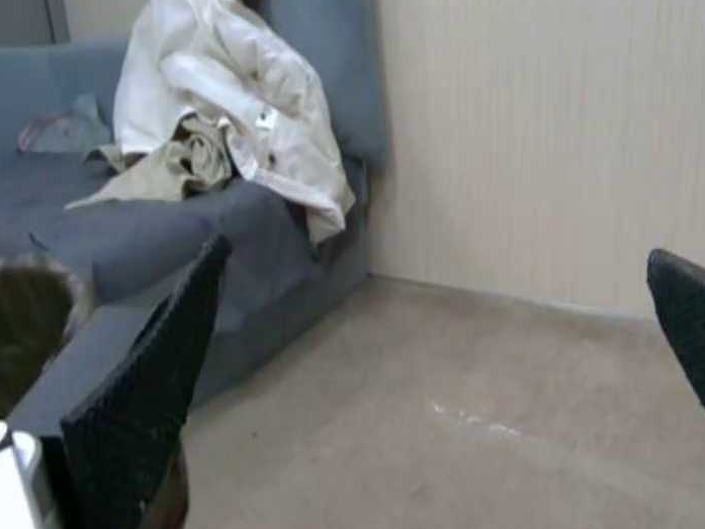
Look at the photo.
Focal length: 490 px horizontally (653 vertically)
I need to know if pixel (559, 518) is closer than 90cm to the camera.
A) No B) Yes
B
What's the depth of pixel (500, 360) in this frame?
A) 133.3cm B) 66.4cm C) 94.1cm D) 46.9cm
C
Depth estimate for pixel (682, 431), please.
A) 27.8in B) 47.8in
A
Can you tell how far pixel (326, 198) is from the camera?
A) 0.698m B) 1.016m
B
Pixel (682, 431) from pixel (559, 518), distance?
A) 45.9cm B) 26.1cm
B
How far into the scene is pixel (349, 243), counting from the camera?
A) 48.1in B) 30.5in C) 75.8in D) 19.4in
A
